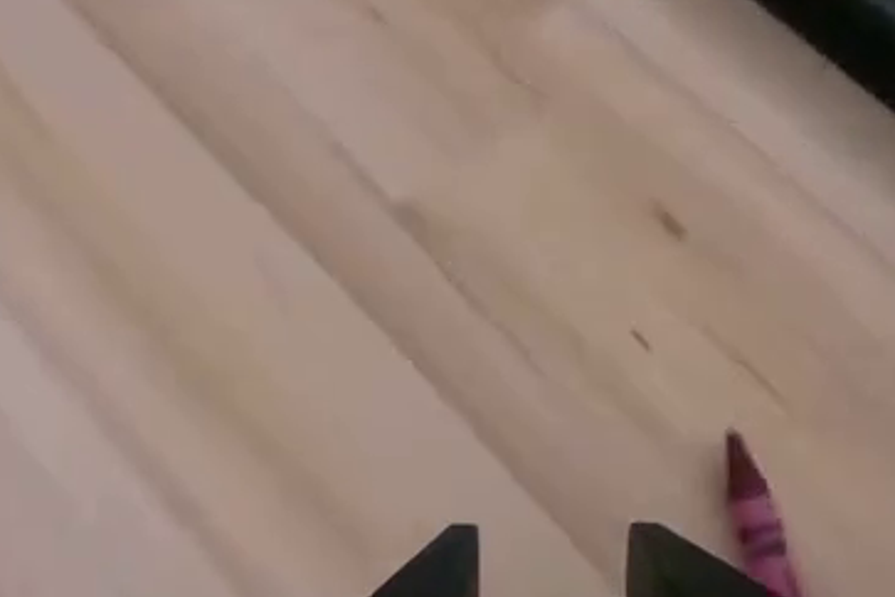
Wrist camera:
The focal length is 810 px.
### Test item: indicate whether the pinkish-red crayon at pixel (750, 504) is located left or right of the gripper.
right

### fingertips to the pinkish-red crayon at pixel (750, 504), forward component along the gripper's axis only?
about 0.048 meters

